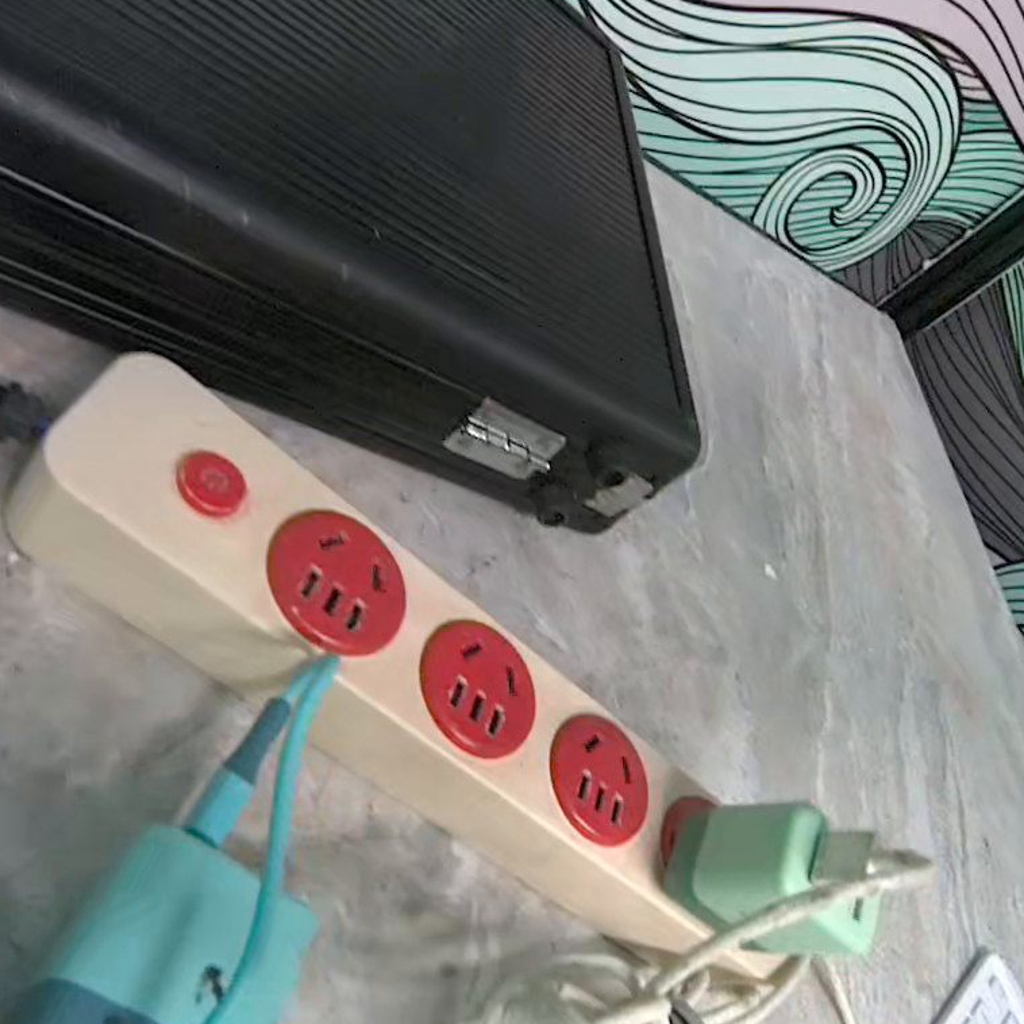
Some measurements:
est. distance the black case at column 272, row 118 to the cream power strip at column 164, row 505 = 96 millimetres
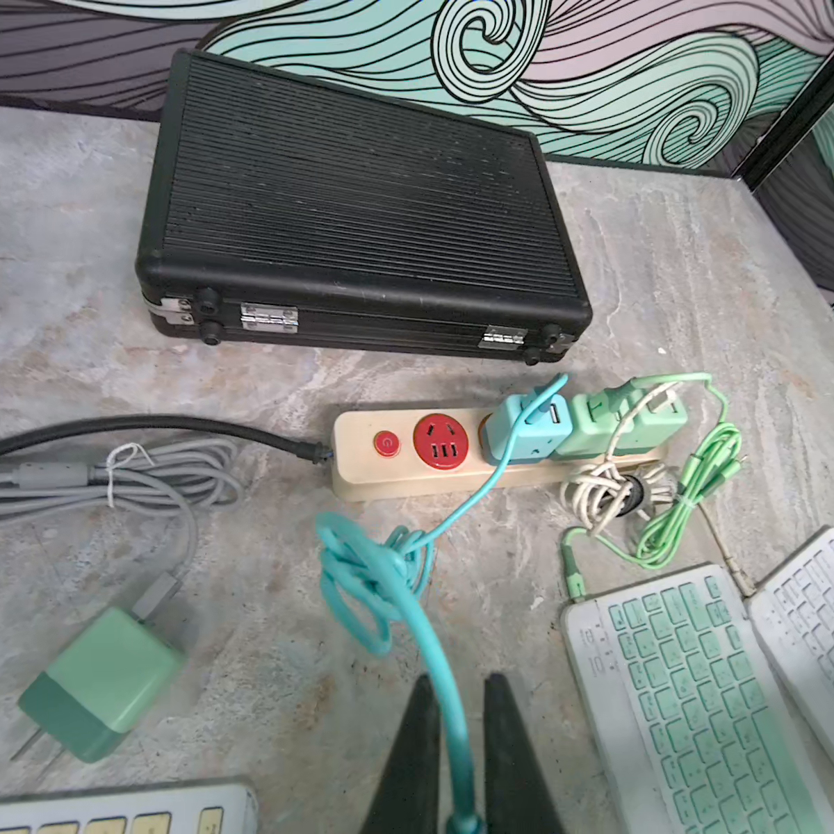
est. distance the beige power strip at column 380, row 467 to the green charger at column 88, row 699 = 162 millimetres
